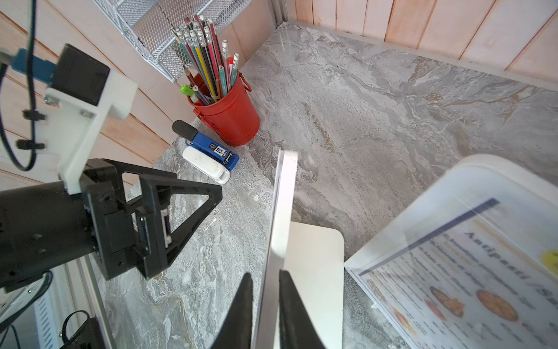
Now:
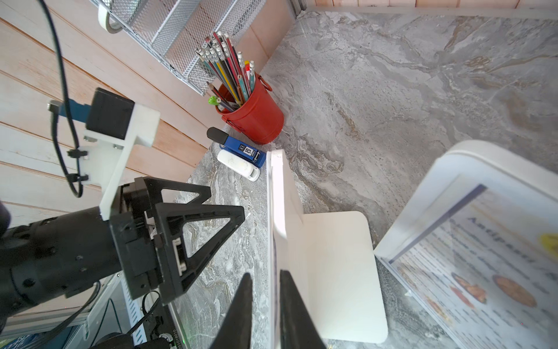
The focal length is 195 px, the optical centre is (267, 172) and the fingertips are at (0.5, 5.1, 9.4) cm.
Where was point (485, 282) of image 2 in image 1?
[467, 296]
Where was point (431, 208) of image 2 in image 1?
[426, 221]
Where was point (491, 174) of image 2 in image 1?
[508, 188]
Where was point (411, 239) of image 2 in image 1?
[392, 252]
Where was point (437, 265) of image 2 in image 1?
[416, 279]
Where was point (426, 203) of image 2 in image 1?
[422, 215]
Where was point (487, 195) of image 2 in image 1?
[496, 209]
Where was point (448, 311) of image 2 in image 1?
[415, 323]
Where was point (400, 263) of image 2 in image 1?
[372, 276]
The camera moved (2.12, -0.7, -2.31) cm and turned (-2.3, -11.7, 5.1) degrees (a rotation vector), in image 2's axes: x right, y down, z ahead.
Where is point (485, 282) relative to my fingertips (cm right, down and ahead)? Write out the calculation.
In image 1: (467, 296)
Lens distortion: small
Without the rotation = (467, 296) rotated by (2.3, 11.7, -5.1) degrees = (579, 295)
Disparity in x = 579 - 485 = 94 px
Pixels from centre = 579 - 267 = 312 px
Depth = (focal length * move right - pixels from centre * move ahead) / disparity = (195 * 2.12 - 312 * (-2.31)) / 94 = (413.4 - (-720.72)) / 94 = 1134.12 / 94 = 12.1 cm
Right of the camera ~ 13.6 cm
Down from the camera ~ 6.4 cm
From the fingertips = (right, down, depth) - fingertips = (13.6, 6.4, 12.1) - (0.5, 5.1, 9.4) = (13.1, 1.3, 2.7) cm
Between the fingers? no
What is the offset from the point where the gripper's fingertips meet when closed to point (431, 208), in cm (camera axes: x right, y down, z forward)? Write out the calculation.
In image 1: (426, 221)
Lens distortion: small
Without the rotation = (426, 221) rotated by (2.3, 11.7, -5.1) degrees = (509, 204)
Disparity in x = 509 - 431 = 78 px
Pixels from centre = 509 - 267 = 242 px
Depth = (focal length * move right - pixels from centre * move ahead) / disparity = (195 * 2.12 - 242 * (-2.31)) / 78 = (413.4 - (-559.02)) / 78 = 972.42 / 78 = 12.5 cm
Right of the camera = (x - centre x) * depth / focal length = (431 - 267) * 12.5 / 195 = 10.5 cm
Down from the camera = (y - centre y) * depth / focal length = (208 - 172) * 12.5 / 195 = 2.3 cm
From the fingertips = (right, down, depth) - fingertips = (10.5, 2.3, 12.5) - (0.5, 5.1, 9.4) = (10.0, -2.8, 3.1) cm
Between the fingers? no
